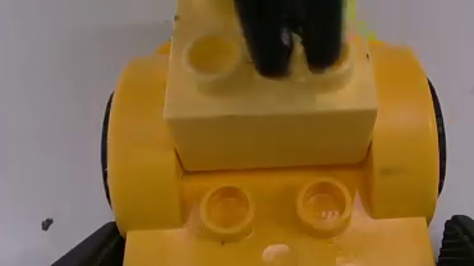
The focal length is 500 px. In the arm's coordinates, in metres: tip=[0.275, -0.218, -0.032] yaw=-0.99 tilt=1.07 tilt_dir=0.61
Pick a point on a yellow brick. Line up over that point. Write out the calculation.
Yellow brick: pixel (272, 136)
Where the gripper would land: (288, 247)
Gap right in the picture ≈ -0.001 m
Gap up in the picture ≈ 0.008 m
Picture right, in the arm's axes = (cos(yaw), sin(yaw)) = (cos(-0.99), sin(-0.99)) = (0.549, -0.836)
Picture up, in the arm's axes = (-sin(yaw), cos(yaw)) = (0.836, 0.549)
Move = gap right · picture right + gap up · picture up = -0.001 · (0.549, -0.836) + 0.008 · (0.836, 0.549) = (0.006, 0.005) m
Goal = tip + move = (0.275, -0.218) + (0.006, 0.005) = (0.281, -0.213) m
Length of the move = √(0.006² + 0.005²) = 0.008 m
Already lined up (within 0.02 m)? 0.008 < 0.02, so yes
